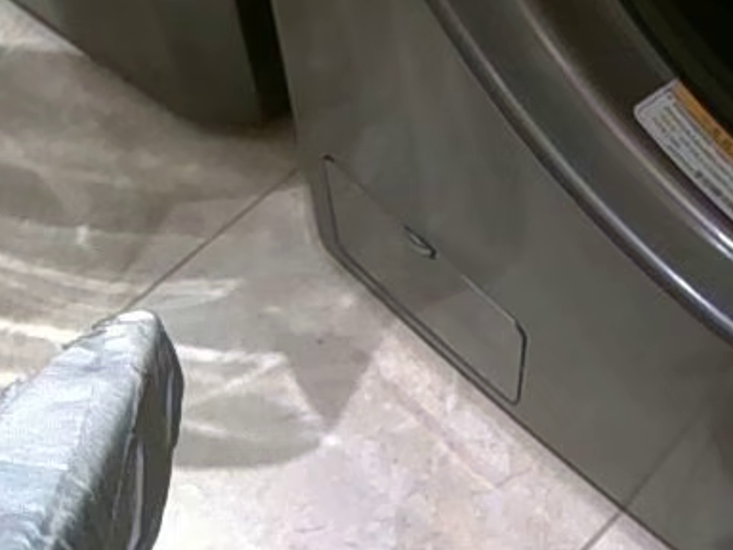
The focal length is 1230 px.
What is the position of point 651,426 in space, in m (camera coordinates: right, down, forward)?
(0.153, 0.081, 0.643)

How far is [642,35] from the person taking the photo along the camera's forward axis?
19.31 inches

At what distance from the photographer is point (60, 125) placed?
951mm

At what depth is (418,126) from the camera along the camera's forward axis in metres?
0.610

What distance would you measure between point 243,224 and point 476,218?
11.99 inches

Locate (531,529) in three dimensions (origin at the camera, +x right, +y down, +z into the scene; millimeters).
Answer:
(107, 164, 780)

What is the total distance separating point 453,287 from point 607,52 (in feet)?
0.785

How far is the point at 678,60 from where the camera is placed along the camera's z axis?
18.51 inches

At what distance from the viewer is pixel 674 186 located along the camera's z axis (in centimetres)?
52.5

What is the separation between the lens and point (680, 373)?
57.4 centimetres

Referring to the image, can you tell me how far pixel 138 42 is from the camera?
899 mm

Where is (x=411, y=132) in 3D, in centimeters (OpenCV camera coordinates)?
(2.4, -6.9, 62.1)

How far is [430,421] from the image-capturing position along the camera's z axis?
820 millimetres

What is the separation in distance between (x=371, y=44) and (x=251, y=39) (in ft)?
0.879

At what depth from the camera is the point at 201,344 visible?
2.811ft
